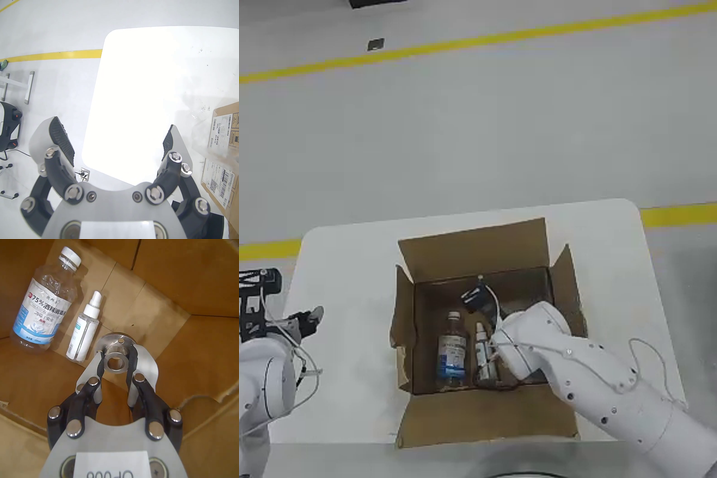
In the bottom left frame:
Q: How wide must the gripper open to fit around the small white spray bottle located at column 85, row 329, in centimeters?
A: Maybe 3.7 cm.
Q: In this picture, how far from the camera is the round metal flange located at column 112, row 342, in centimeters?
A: It's 13.0 cm away.
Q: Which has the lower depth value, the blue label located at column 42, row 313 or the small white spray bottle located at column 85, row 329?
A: The blue label sits closer.
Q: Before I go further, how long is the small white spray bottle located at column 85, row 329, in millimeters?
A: Best guess, 137 mm.
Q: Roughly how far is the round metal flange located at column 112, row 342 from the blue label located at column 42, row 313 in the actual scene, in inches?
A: Approximately 4.8 in.
